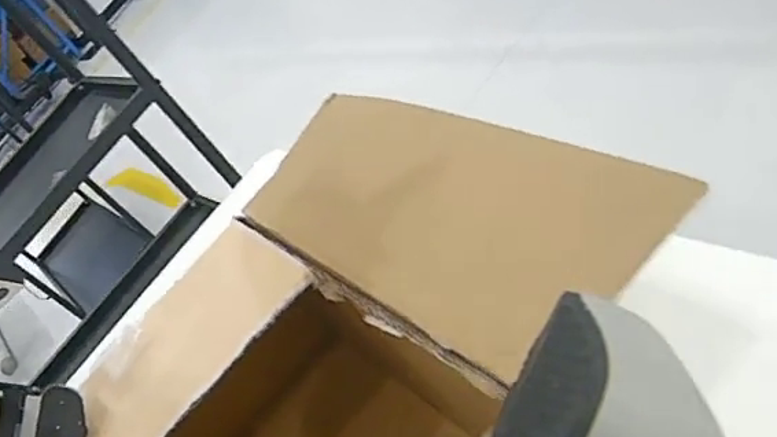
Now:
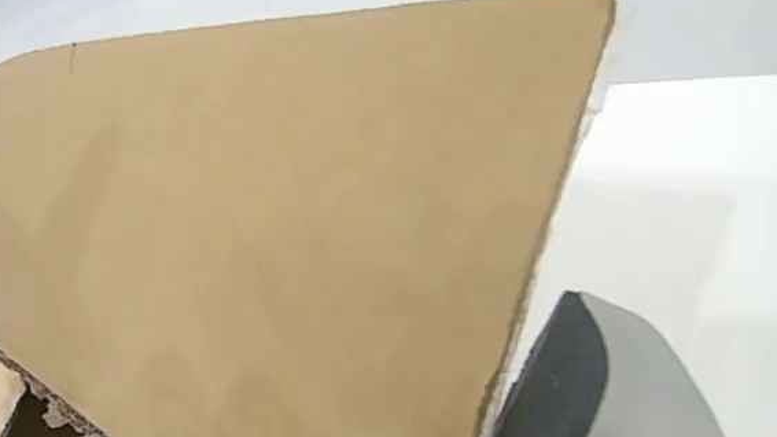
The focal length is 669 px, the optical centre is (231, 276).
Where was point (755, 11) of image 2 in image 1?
out of view
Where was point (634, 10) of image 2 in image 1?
out of view
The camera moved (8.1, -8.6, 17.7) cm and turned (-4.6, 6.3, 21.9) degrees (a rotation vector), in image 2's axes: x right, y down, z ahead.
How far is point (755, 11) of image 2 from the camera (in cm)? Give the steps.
In image 1: out of view, so can't triangulate
Depth ≈ 71.5 cm
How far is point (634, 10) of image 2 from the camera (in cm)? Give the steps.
In image 1: out of view, so can't triangulate
Depth ≈ 81.8 cm
